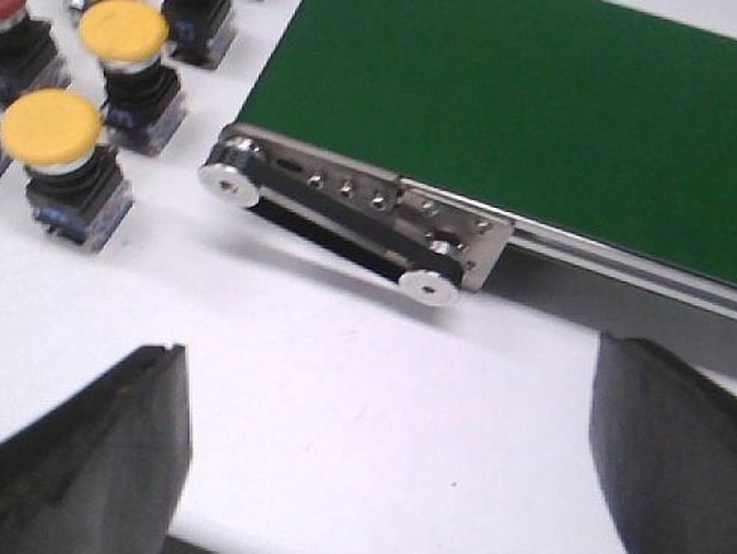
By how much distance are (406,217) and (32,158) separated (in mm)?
153

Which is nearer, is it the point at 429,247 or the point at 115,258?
the point at 429,247

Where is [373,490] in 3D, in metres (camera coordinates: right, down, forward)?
(0.002, 0.088, 0.317)

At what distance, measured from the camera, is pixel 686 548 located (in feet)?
0.30

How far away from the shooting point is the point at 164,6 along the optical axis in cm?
38.5

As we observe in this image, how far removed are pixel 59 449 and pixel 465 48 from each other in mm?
304

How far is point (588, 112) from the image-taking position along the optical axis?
335 mm

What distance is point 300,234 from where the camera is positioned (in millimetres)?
327

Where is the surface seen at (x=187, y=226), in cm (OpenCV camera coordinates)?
(-8.9, -2.5, 36.5)

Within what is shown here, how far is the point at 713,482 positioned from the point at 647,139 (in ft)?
0.90

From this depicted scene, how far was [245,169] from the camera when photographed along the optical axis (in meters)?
0.30

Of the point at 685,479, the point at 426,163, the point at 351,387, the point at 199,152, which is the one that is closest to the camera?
the point at 685,479

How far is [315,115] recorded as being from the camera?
12.56 inches

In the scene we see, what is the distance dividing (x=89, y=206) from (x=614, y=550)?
0.27 metres

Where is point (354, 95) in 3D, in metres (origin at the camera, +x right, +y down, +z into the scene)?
(-0.006, -0.081, 0.326)

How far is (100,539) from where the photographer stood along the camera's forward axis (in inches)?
3.52

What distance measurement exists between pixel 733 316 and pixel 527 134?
0.384 ft

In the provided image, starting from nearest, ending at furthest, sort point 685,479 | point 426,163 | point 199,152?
point 685,479 → point 426,163 → point 199,152

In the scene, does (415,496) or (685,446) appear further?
(415,496)

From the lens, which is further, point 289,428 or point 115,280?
point 115,280

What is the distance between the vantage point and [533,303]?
36.5 centimetres

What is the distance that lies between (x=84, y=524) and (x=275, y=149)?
0.793ft

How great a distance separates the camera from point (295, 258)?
0.36 metres
